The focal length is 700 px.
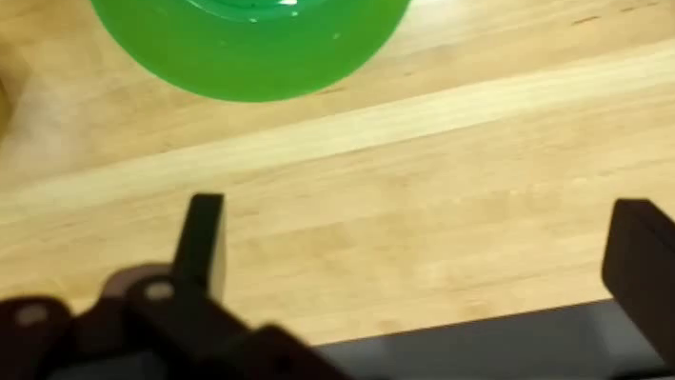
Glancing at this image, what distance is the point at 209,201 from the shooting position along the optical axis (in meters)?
0.145

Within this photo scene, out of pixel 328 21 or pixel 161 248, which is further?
pixel 161 248

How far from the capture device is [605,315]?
485mm

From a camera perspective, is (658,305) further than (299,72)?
No

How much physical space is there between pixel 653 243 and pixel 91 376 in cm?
10.9

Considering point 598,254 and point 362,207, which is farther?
point 598,254

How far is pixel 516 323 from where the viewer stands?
0.492 metres

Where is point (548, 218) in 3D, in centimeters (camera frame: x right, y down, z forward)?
(12.2, 1.6, 41.6)

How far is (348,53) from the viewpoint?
0.918ft

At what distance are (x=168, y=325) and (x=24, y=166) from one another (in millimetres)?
307

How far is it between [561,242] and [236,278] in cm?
20.1

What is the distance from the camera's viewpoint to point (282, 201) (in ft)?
1.306

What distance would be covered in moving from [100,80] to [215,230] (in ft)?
0.747

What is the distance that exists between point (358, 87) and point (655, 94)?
0.147 metres

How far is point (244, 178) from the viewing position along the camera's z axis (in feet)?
1.266

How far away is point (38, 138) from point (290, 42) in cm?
15.5

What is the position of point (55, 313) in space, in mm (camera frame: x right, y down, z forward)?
(-43, 19, 105)

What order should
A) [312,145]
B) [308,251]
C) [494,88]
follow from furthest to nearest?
[308,251] → [312,145] → [494,88]

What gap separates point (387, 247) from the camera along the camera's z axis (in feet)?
1.407

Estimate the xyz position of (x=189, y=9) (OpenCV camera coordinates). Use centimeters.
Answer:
(-6.4, -7.9, 29.7)

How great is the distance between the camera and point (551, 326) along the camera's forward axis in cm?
49.5

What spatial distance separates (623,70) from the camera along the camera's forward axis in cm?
34.2

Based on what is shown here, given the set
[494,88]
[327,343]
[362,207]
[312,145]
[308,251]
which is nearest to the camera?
[494,88]
